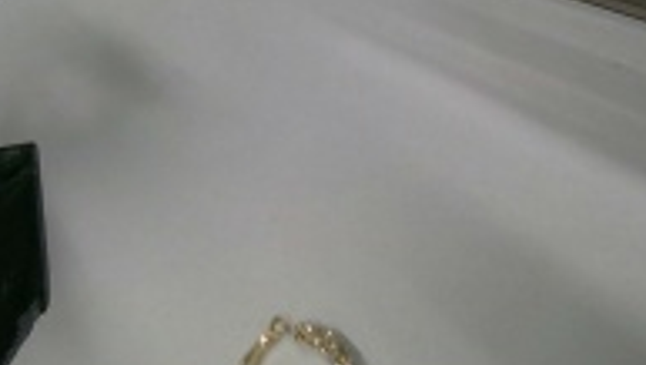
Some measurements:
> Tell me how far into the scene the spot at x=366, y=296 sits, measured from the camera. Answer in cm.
18.7
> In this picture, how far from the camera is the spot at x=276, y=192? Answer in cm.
22.4
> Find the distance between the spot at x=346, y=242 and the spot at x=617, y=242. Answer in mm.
70
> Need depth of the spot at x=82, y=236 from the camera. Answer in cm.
27.2
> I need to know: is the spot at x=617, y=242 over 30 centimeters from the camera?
No
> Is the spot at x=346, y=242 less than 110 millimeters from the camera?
No
